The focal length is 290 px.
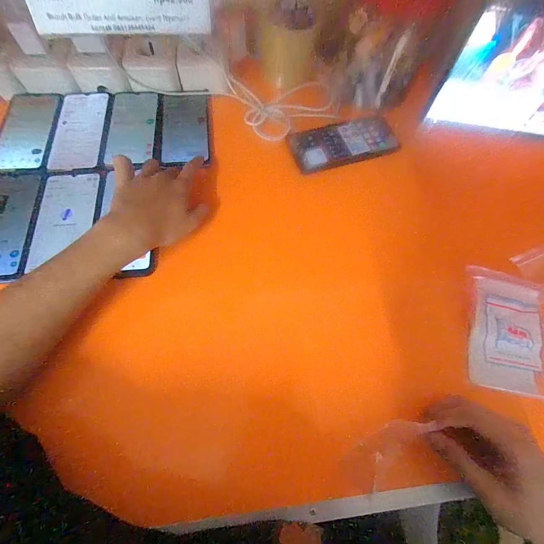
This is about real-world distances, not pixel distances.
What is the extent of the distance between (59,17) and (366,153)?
1.324ft

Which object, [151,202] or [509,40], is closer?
[151,202]

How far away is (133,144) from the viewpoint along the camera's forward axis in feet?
1.413

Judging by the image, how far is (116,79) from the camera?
46.2 centimetres

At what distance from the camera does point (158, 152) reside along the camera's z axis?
0.430 m

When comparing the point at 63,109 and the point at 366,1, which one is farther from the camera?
the point at 63,109

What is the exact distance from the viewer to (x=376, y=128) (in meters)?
0.465

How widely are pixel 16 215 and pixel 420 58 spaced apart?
0.601 meters

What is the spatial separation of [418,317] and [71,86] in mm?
633

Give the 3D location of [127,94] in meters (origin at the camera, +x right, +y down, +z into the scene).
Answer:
(-0.234, -0.287, 0.469)

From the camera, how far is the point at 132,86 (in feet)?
1.541

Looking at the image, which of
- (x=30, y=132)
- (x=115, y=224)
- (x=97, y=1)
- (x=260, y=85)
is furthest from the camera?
(x=260, y=85)

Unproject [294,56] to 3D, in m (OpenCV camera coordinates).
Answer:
(0.039, -0.365, 0.490)

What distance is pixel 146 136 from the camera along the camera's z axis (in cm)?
44.0

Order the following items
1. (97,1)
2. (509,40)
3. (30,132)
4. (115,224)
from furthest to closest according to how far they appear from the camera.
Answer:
(30,132) → (509,40) → (115,224) → (97,1)

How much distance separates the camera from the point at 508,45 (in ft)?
1.280

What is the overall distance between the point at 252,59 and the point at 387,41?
0.223 m

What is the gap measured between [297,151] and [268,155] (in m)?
0.045

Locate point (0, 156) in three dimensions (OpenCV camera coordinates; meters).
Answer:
(-0.386, -0.164, 0.413)

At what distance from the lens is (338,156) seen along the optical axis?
17.41 inches

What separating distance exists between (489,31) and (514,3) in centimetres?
3.2

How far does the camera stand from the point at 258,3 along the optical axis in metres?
0.469

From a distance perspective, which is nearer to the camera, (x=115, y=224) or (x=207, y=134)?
(x=115, y=224)
